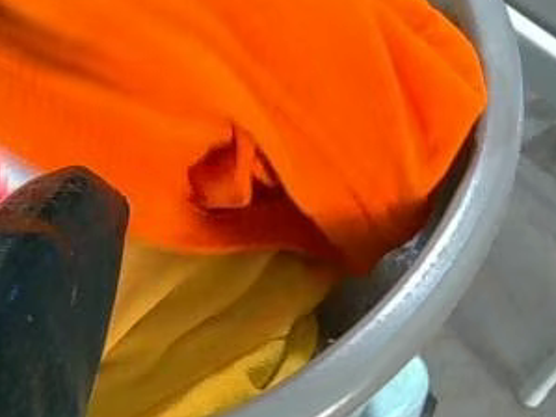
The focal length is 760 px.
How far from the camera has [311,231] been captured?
24.0 cm

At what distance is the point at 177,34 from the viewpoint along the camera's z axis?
0.190 metres

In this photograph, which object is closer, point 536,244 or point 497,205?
point 497,205

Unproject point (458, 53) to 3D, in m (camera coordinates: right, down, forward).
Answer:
(0.058, -0.050, 0.241)

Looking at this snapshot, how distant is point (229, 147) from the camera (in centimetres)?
20.9

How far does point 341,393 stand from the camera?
0.645ft

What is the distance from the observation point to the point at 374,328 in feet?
0.674

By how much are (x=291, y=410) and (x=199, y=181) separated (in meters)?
0.066

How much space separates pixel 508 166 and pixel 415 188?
3.3 cm

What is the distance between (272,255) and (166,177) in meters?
0.057

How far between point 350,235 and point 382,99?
4.4 centimetres

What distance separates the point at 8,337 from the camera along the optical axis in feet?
0.224

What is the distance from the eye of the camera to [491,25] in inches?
10.63

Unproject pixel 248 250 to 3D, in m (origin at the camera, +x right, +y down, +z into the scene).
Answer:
(-0.009, 0.013, 0.233)

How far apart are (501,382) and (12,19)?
76.8cm

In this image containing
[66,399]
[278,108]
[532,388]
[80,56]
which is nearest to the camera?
[66,399]

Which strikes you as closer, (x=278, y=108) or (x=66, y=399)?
(x=66, y=399)

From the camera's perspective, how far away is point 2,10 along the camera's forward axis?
17.0 cm

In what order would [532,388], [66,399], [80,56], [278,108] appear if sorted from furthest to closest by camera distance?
[532,388] > [278,108] > [80,56] > [66,399]

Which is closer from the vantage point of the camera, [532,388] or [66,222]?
[66,222]

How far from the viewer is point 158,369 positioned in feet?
0.697

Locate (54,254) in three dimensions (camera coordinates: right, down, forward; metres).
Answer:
(-0.023, 0.005, 0.079)

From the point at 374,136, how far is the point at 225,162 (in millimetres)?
47
